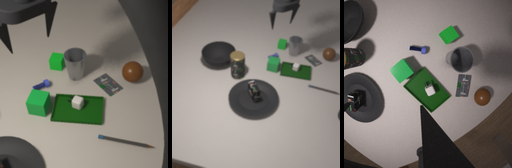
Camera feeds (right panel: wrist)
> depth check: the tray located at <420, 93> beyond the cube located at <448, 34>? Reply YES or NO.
YES
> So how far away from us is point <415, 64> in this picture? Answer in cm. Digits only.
34.0
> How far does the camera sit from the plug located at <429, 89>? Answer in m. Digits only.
0.330
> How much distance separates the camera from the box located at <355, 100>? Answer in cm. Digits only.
29.7
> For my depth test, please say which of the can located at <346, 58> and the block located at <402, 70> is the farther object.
block
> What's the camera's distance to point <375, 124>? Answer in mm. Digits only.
392
